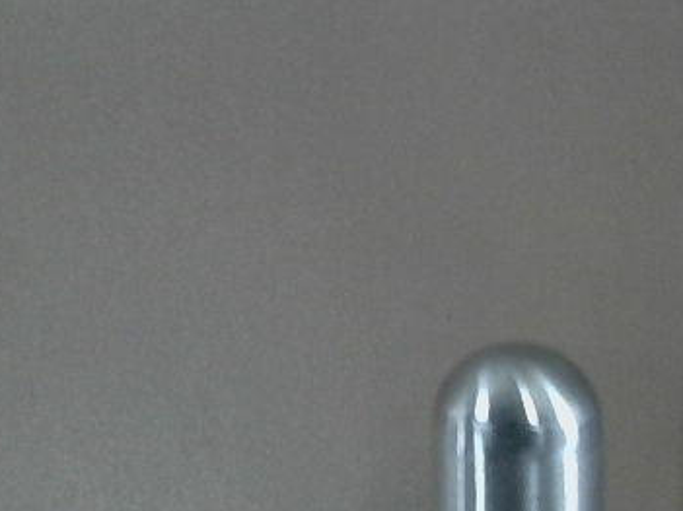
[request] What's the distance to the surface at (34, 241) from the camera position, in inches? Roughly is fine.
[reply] 9
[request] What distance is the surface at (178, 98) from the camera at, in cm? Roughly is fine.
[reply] 20
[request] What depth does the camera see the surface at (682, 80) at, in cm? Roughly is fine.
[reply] 16
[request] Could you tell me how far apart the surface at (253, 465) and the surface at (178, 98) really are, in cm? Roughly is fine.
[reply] 8
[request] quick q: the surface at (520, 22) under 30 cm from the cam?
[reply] Yep.
